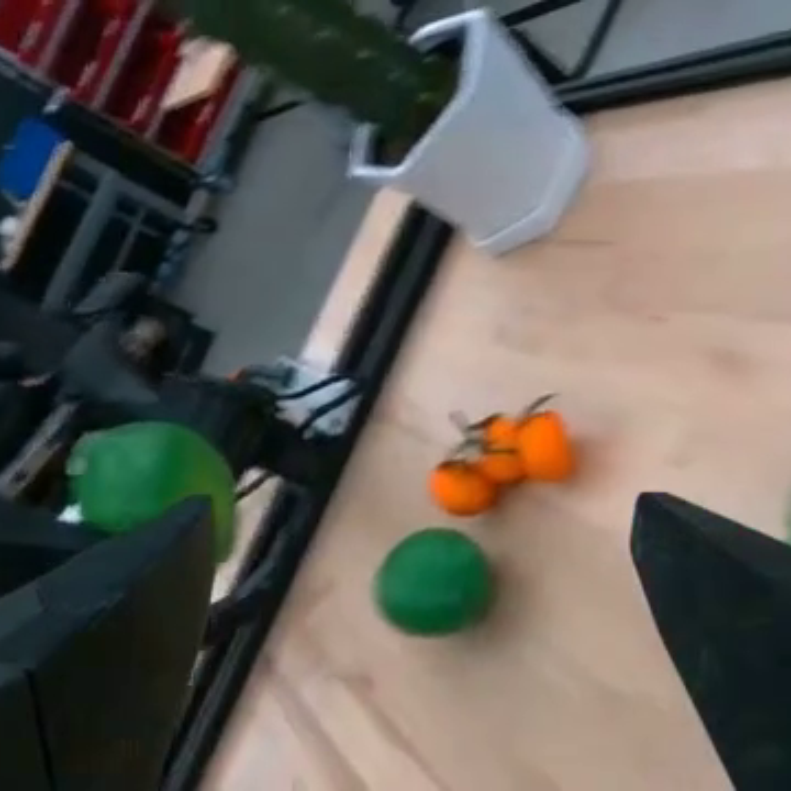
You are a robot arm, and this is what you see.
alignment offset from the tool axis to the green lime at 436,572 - 1.6 inches to the right and 7.9 inches down.
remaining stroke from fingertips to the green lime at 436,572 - 11.1 inches.
